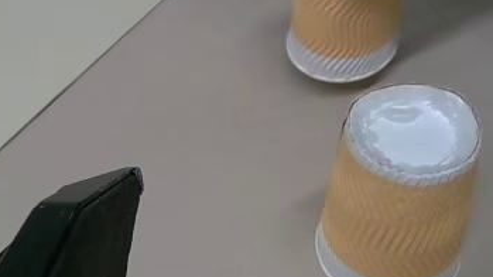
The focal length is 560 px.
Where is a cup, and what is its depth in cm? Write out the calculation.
Pixel: (400, 192)
Edge pixels: (331, 180), (470, 211)
Apparent size = sqrt((470 - 331)**2 + (211 - 180)**2) = 142 px
Physical size ~ 5.6 cm
Depth = focal length * physical size / apparent size = 560 * 5.6 / 142 = 22.1 cm
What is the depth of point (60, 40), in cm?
39.2
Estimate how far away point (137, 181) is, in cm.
10.5
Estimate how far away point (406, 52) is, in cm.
36.8
